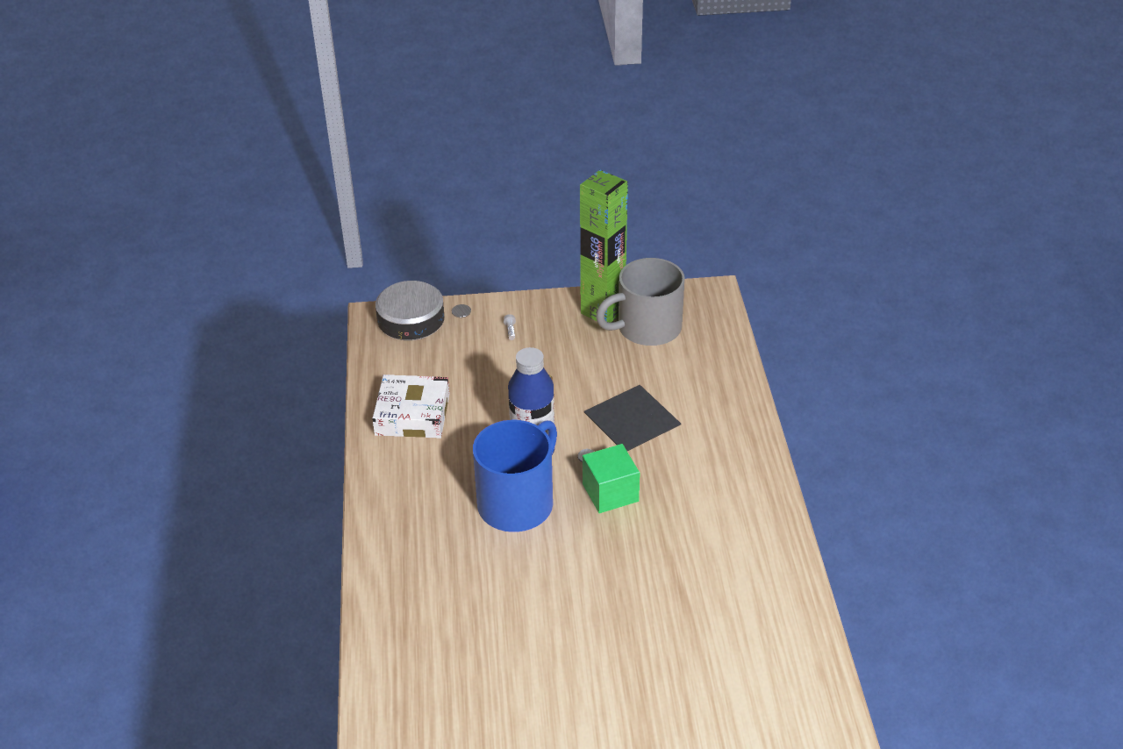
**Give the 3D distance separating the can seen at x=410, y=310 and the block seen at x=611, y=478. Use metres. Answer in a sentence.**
I'd say 0.39 meters.

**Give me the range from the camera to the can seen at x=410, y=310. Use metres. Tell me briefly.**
Depth: 1.75 meters.

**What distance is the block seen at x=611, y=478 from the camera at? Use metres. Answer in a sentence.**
It's about 1.51 meters away.

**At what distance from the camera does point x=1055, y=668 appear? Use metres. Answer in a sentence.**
The camera is 2.44 meters from point x=1055, y=668.

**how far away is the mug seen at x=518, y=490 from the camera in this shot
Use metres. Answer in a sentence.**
I'd say 1.48 meters.

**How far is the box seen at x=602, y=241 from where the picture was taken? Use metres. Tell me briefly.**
Roughly 1.69 meters.

